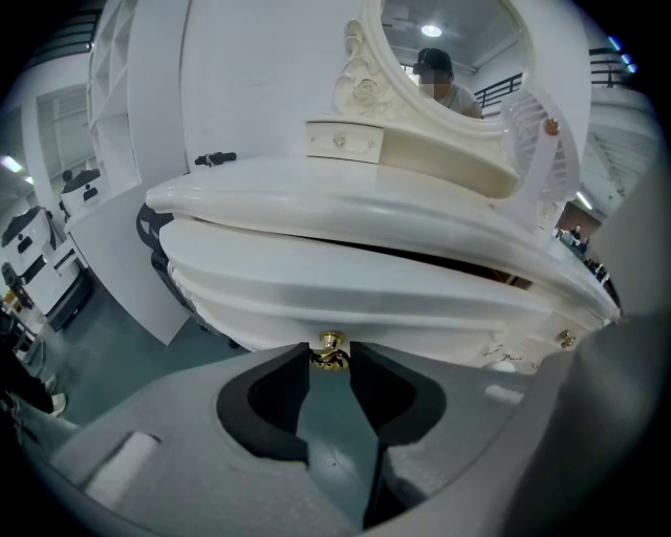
1. So how far away from us is pixel (327,274) in this picture?
0.094 m.
2. Give me the range from the camera to pixel (376,293).
0.090 m.
3. So how much further back is pixel (358,138) than pixel (342,209), then?
0.187 m.
4. How far back from the lens is the drawer at (367,305)?
0.095 m.
5. What's the as-the-crow-flies distance from pixel (327,274) to pixel (468,291)?
0.098 m.
6. Checking: how far is pixel (316,232) from my camera right now?
0.099 m.
7. please estimate depth for pixel (302,355)
0.083 m.
8. Distance of pixel (468,291) from the lens?
0.091 m.
